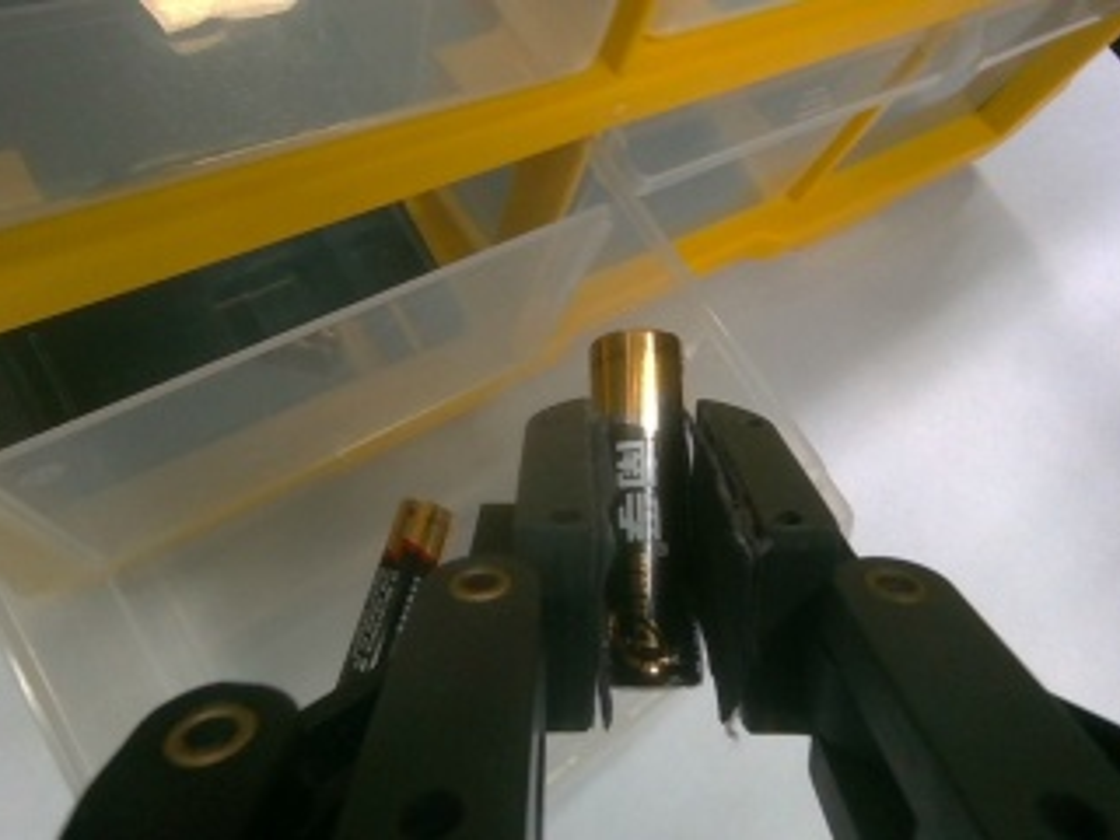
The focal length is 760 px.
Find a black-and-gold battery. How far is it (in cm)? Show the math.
Location: (635, 355)
Edge pixels: (634, 330), (656, 683)
Span in the image = √((656 - 634)² + (683 - 330)²) = 354 px
Real span ≈ 4.2 cm
Distance from the camera = focal length × real span / span in the image = 760 × 4.2 / 354 = 9.0 cm
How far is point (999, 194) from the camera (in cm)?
34.5
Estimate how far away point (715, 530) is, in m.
0.082
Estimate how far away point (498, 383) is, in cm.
21.7
